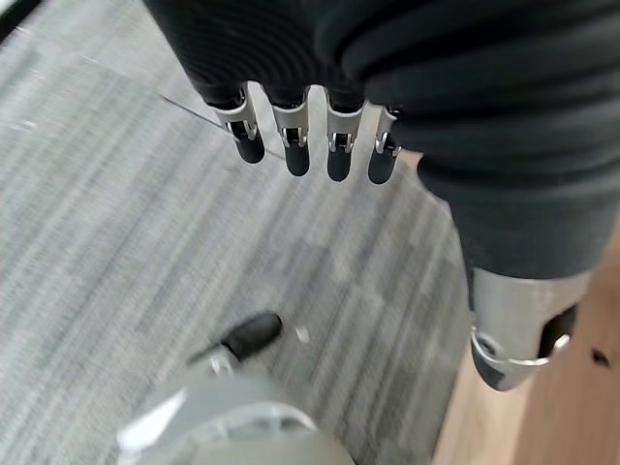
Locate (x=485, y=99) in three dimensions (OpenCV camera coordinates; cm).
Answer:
(2.2, -1.9, 3.9)

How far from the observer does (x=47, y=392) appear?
17.51 inches

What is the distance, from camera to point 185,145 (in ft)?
1.76

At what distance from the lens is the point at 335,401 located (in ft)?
1.73

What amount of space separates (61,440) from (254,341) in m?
0.30

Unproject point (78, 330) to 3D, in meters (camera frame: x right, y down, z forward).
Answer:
(-0.366, 0.123, 0.465)

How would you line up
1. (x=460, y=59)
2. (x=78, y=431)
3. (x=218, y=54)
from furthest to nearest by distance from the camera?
(x=78, y=431) > (x=218, y=54) > (x=460, y=59)

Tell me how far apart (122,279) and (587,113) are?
571mm

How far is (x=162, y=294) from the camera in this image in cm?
49.3

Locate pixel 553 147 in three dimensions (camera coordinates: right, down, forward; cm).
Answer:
(3.0, -1.3, 3.9)

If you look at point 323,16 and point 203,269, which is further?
point 203,269

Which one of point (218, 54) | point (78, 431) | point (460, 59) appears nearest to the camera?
point (460, 59)

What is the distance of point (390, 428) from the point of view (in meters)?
0.54

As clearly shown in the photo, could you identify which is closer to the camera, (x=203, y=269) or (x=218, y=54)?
(x=218, y=54)

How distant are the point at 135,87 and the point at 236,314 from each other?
17.24 inches

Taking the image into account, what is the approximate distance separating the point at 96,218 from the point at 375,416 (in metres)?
0.58

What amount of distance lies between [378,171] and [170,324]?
0.44 m

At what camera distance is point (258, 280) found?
0.53 metres

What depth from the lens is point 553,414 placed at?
1.337 feet

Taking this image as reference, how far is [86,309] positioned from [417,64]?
580 millimetres

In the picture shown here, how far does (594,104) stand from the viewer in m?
0.04

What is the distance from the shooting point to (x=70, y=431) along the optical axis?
0.44m
